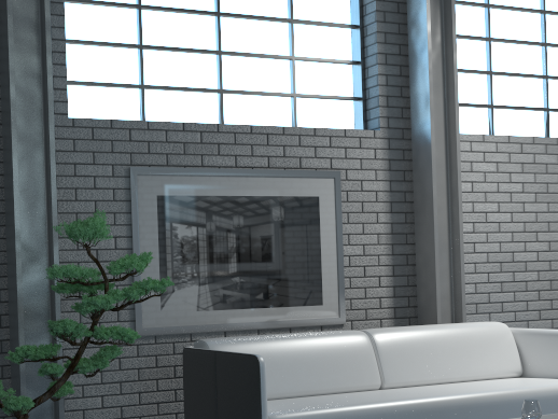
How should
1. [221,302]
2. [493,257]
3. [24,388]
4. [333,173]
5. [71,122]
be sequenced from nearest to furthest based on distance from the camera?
[24,388], [71,122], [221,302], [333,173], [493,257]

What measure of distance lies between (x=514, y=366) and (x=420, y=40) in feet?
7.28

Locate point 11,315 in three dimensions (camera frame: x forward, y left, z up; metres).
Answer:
(5.09, 1.46, -0.57)

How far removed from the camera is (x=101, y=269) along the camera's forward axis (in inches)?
168

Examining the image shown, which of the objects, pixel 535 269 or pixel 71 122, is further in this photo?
pixel 535 269

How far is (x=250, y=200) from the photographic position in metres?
6.07

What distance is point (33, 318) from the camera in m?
5.10

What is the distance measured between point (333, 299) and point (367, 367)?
920 mm

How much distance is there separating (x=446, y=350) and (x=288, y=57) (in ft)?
7.25

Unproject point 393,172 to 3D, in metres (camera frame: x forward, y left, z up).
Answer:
(6.67, -0.77, 0.24)

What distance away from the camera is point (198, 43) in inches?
245

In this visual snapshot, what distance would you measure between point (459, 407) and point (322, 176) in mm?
1938

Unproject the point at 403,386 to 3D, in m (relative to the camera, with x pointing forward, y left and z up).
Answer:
(5.56, -0.71, -1.02)

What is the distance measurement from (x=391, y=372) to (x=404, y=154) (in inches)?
70.0

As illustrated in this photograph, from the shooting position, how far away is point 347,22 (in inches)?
268

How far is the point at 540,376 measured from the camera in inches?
233

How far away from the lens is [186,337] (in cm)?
578

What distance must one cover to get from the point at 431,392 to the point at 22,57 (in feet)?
9.39

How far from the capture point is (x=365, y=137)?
259 inches

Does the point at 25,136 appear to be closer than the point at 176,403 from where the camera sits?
Yes

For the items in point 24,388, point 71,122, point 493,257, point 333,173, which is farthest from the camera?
point 493,257

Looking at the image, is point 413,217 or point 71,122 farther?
point 413,217

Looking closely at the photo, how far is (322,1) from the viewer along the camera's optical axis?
6.73m
